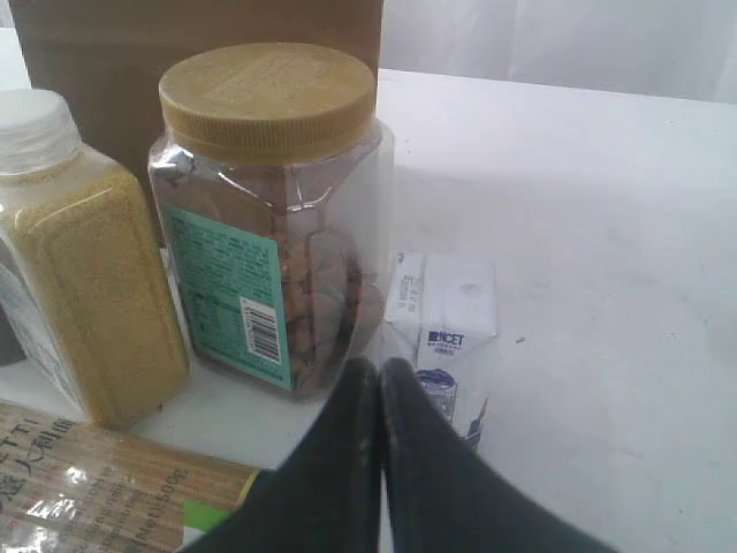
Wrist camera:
Question: Are your fingers closer to the jar at <271, 220> or the bottle at <81, 278>?
(A) the jar
(B) the bottle
Answer: A

Question: Say how far the tool tip is from the packet at <449, 334>.
(A) 18 centimetres
(B) 11 centimetres
(C) 48 centimetres
(D) 29 centimetres
Answer: B

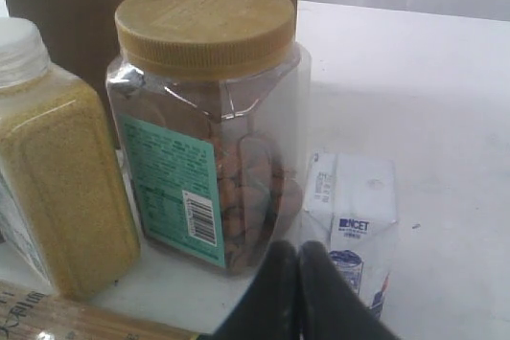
Question: Say how far the tool tip is from the blue-white packet at <352, 221>.
(A) 11 centimetres
(B) 35 centimetres
(C) 20 centimetres
Answer: A

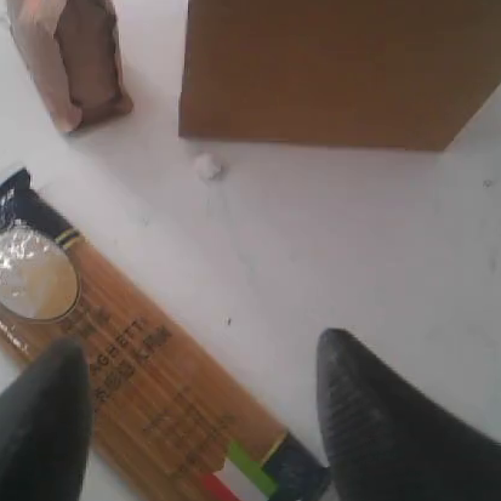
Question: Say how far the tool tip is from the spaghetti pack at <132, 374>.
(A) 8 centimetres
(B) 14 centimetres
(C) 47 centimetres
(D) 26 centimetres
Answer: D

